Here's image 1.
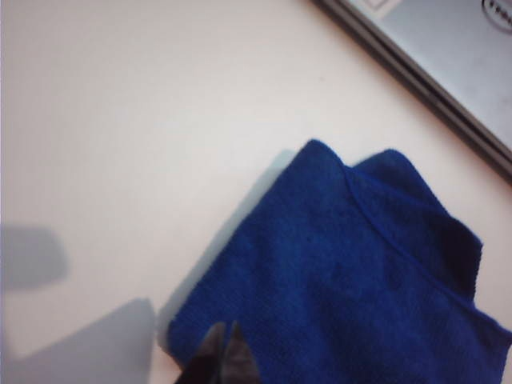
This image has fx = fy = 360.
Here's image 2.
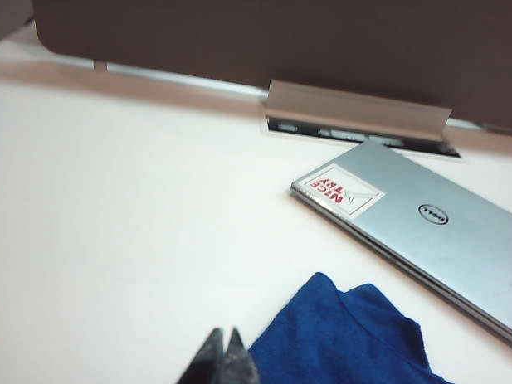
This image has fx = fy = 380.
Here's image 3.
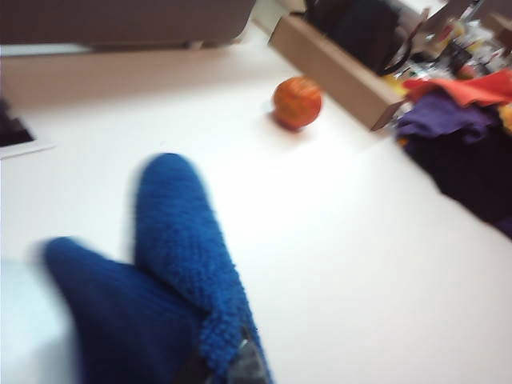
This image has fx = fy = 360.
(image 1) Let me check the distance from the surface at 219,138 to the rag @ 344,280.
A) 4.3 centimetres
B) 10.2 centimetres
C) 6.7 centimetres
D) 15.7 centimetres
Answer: B
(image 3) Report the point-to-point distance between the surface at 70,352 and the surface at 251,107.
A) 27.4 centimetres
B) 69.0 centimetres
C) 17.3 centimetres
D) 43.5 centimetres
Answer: D
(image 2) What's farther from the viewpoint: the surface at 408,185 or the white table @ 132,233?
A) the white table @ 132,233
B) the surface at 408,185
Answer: B
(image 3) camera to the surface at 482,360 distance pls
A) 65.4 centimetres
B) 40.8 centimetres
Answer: B
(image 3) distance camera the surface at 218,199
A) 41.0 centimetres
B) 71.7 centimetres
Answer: A
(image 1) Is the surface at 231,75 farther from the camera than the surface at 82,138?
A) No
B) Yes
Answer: B
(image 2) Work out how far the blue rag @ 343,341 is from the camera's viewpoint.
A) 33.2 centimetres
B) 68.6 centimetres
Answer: A
